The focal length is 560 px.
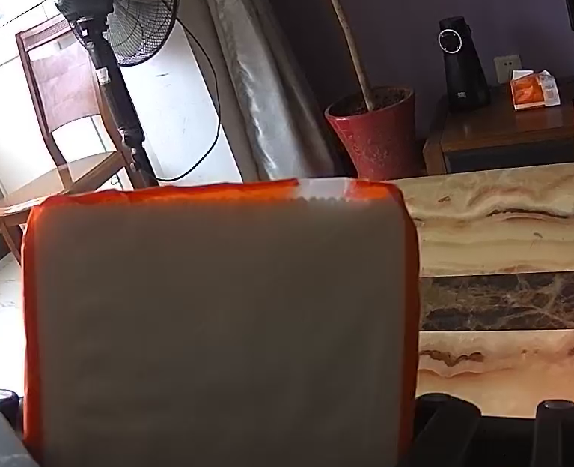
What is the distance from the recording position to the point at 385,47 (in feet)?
5.575

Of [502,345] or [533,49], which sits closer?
[502,345]

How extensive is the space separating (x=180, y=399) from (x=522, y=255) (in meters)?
0.657

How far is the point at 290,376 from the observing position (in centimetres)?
8.7

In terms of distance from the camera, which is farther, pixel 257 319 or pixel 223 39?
pixel 223 39

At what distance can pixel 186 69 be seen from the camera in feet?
5.067

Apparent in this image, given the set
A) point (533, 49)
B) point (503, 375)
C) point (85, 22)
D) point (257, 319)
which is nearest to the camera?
point (257, 319)

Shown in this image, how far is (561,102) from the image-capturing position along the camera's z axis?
53.34 inches

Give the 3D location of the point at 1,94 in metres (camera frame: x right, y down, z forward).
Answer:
(-1.236, -0.615, 2.167)

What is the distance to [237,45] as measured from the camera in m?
1.550

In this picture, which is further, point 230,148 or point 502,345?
point 230,148

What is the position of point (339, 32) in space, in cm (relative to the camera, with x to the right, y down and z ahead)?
(17.3, -62.1, 166.4)

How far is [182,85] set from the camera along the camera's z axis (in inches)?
62.05

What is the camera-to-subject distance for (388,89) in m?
1.619

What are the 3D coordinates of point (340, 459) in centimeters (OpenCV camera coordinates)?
(0.9, 3.7, 8.6)

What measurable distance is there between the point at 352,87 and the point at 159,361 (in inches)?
68.36

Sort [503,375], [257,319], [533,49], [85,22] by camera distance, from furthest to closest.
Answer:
1. [533,49]
2. [85,22]
3. [503,375]
4. [257,319]

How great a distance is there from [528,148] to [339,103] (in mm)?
571

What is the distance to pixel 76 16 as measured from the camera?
1276 millimetres

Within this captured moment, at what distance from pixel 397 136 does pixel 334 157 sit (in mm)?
280

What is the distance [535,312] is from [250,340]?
0.563 m

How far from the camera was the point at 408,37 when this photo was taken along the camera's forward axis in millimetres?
1661

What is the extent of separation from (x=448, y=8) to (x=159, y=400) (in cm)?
173.1
